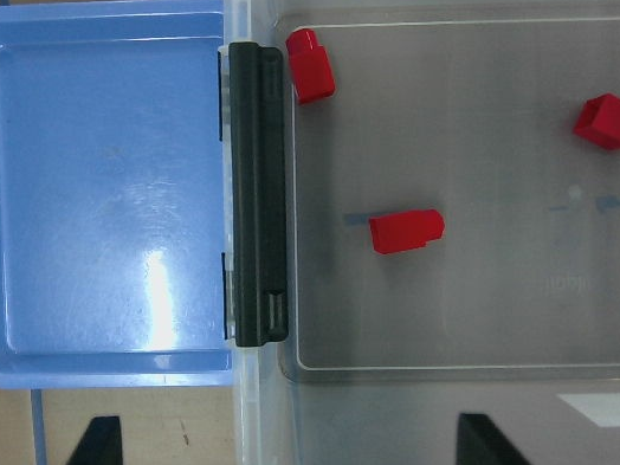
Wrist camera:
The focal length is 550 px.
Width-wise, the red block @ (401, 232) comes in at 3.1 cm.
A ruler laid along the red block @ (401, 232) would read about 6.1 cm.
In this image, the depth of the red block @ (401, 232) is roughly 45.9 cm.
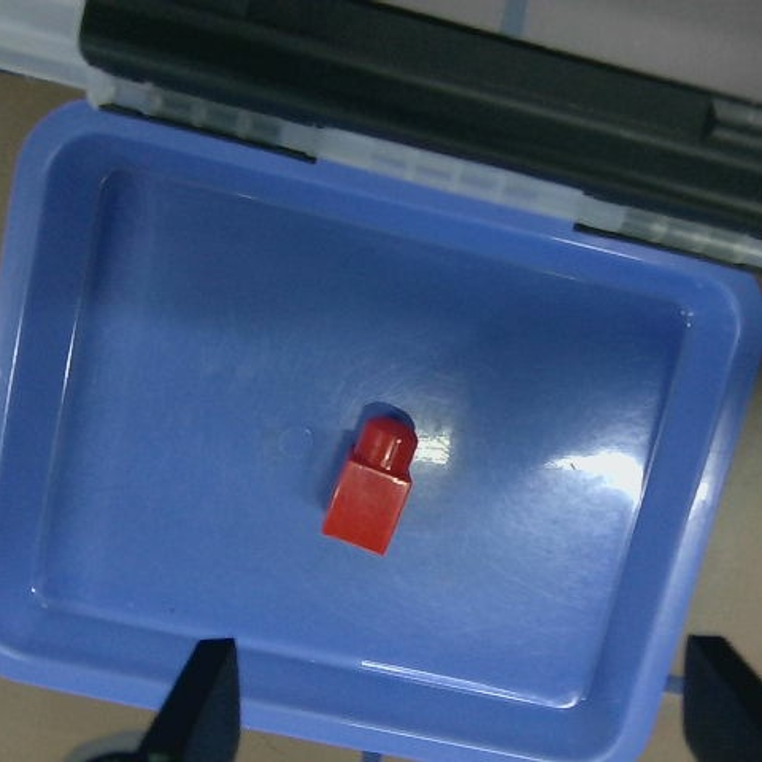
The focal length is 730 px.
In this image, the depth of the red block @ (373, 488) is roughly 33.4 cm.
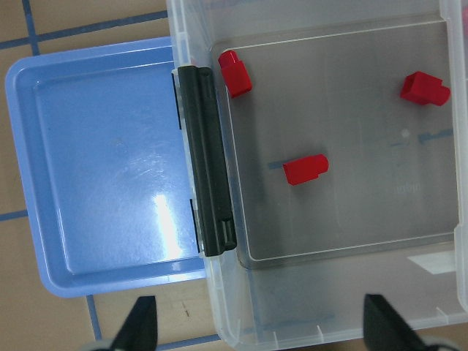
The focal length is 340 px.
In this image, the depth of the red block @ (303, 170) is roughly 46.1 cm.
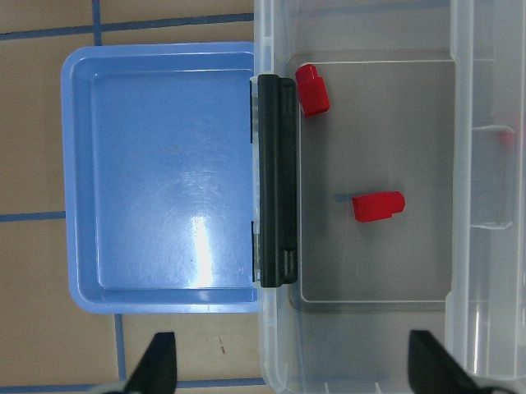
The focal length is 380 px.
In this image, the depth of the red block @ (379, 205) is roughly 45.7 cm.
